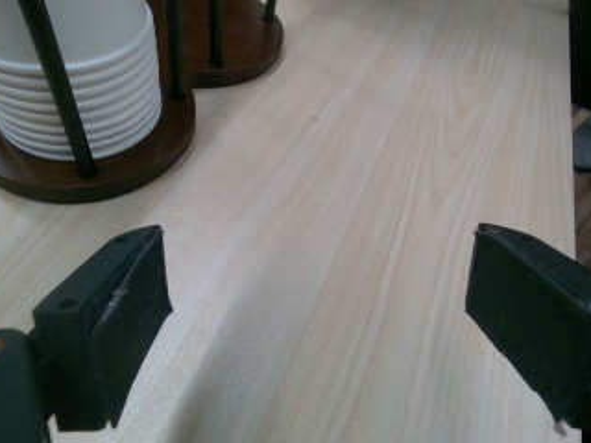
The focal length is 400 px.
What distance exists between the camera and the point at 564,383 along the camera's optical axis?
7.2 cm

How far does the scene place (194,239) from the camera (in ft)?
0.559

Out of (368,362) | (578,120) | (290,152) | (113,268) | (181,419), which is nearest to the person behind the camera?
(113,268)

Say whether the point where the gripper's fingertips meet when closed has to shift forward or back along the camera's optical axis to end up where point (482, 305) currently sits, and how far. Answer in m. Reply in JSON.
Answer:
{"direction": "back", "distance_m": 0.018}

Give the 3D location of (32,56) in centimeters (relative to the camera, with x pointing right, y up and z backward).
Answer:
(-9.0, 5.6, -13.2)

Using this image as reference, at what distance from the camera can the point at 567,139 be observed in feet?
0.861

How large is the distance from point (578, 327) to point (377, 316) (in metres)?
0.099

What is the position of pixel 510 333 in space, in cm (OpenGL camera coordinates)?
(4.5, -2.4, -8.6)

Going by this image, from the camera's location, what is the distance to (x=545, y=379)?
0.251 feet

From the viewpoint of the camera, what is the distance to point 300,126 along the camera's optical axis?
0.225 metres

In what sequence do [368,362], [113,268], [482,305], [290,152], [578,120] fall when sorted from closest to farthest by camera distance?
[113,268] → [482,305] → [368,362] → [290,152] → [578,120]

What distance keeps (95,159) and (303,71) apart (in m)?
0.145

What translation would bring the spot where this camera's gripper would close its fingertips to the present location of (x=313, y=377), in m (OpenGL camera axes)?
(0.001, -0.049, -0.031)

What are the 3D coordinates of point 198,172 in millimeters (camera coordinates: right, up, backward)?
(-47, 24, -193)

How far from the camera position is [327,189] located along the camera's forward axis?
20.1 cm

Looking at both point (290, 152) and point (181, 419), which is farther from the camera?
point (290, 152)

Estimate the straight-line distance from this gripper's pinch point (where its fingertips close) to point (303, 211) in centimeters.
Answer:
7.7

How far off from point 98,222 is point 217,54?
0.116m

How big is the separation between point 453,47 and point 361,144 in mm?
151

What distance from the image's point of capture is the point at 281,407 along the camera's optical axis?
13.7 centimetres

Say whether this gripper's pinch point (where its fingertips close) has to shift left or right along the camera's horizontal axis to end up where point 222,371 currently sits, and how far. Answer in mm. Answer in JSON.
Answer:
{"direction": "left", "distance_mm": 31}

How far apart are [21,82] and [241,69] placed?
0.398 ft

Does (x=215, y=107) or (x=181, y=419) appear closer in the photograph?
(x=181, y=419)

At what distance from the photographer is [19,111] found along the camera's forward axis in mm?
148

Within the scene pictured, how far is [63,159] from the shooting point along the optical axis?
0.167m

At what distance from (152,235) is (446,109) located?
0.225 metres
